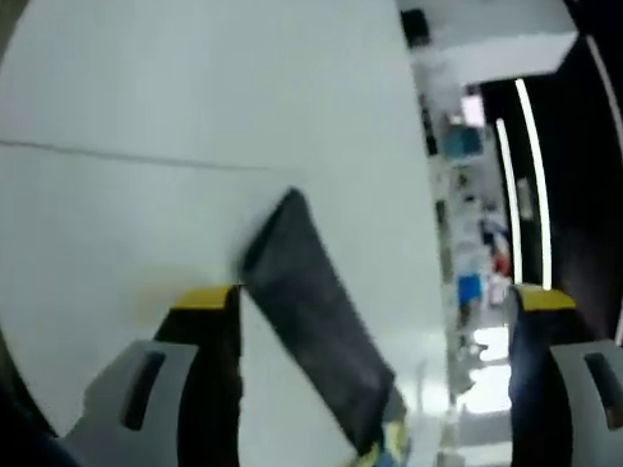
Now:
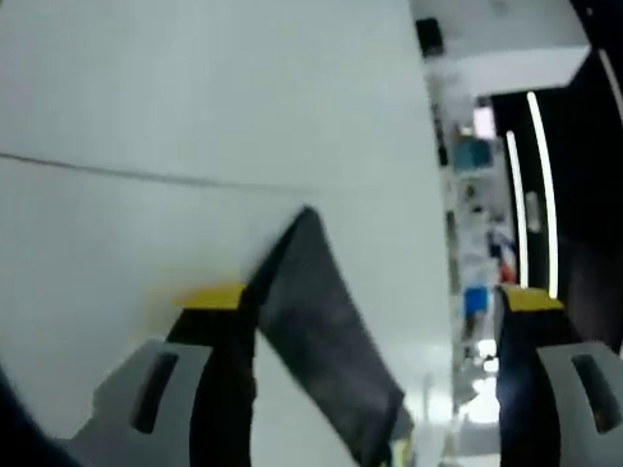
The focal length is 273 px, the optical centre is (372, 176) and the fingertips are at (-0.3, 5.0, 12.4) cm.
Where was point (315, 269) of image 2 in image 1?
[303, 244]
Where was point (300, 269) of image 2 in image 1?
[288, 244]
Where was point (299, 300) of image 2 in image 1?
[288, 270]
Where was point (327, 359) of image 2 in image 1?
[318, 330]
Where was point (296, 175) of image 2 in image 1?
[282, 161]
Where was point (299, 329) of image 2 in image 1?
[290, 301]
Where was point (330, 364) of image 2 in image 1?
[320, 334]
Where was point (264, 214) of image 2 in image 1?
[254, 196]
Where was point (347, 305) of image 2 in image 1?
[336, 286]
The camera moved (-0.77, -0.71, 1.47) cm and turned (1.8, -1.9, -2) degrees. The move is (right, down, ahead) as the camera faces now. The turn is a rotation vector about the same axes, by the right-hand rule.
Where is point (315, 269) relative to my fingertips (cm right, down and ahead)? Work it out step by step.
Match in image 1: (303, 244)
Lens distortion: too large to triangulate
Estimated depth ≈ 17.9 cm
Right of the camera ≈ -3.9 cm
Down from the camera ≈ 6.5 cm
Offset = (right, down, depth) - fingertips = (-3.9, 6.5, 17.9) - (-0.3, 5.0, 12.4) = (-3.6, 1.5, 5.5) cm
Between the fingers? no
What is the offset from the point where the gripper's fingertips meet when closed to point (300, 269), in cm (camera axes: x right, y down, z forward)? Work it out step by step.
Match in image 1: (288, 244)
Lens distortion: too large to triangulate
Estimated depth ≈ 16.2 cm
Right of the camera ≈ -4.5 cm
Down from the camera ≈ 6.0 cm
Offset = (right, down, depth) - fingertips = (-4.5, 6.0, 16.2) - (-0.3, 5.0, 12.4) = (-4.2, 1.0, 3.8) cm
Between the fingers? no
